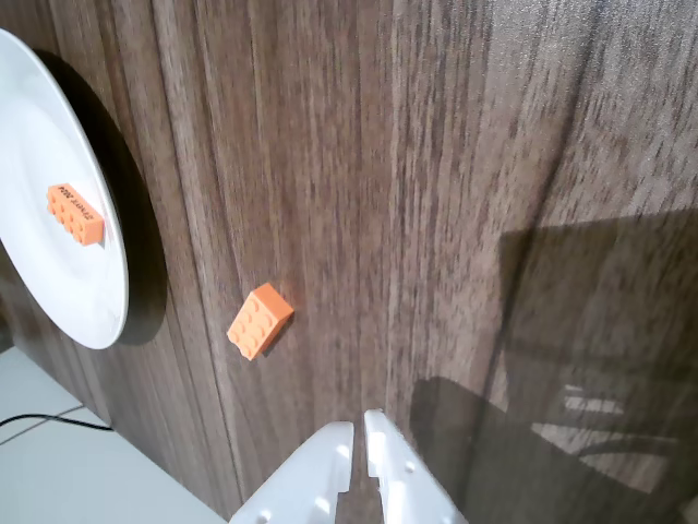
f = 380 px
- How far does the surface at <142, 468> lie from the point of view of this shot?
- 361 mm
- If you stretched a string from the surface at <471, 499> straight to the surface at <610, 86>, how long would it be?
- 136 mm
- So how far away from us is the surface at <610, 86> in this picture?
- 79 mm
